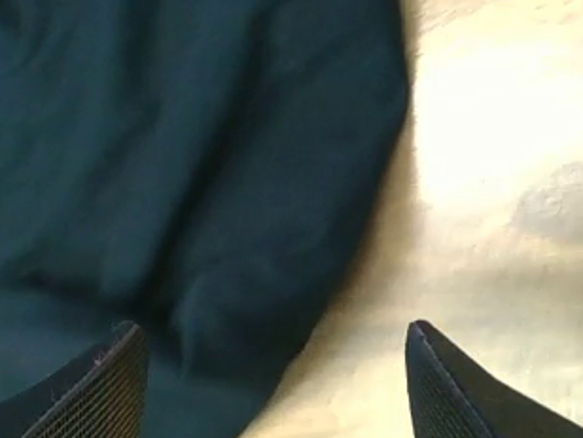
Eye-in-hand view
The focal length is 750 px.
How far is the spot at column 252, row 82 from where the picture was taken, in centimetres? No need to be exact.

23

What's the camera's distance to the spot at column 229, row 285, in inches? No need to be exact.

9

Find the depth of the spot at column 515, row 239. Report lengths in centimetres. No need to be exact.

19

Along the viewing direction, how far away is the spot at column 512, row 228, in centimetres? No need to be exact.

19

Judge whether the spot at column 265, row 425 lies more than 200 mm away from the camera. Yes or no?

yes

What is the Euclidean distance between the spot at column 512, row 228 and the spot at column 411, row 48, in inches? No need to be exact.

2

